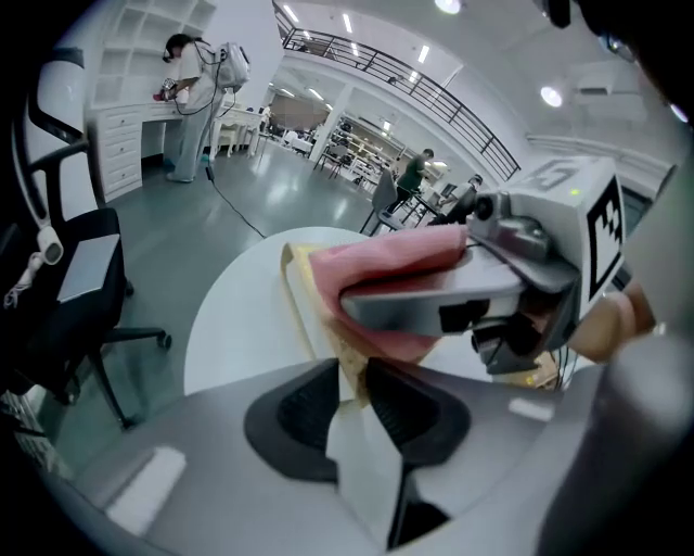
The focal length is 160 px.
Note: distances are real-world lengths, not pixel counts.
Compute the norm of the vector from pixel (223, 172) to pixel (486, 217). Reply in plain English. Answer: The real-world distance between pixel (223, 172) and pixel (486, 217) is approximately 261.6 cm.
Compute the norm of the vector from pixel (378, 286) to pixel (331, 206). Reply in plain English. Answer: The real-world distance between pixel (378, 286) and pixel (331, 206) is approximately 249.9 cm.
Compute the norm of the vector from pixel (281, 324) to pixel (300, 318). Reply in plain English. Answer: The real-world distance between pixel (281, 324) and pixel (300, 318) is approximately 2.3 cm.
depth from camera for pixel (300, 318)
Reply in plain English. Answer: Measured from the camera, pixel (300, 318) is 18.3 cm away.
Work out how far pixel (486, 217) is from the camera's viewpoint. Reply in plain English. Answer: The camera sees pixel (486, 217) at a depth of 11.1 cm.
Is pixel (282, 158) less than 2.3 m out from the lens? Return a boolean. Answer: false
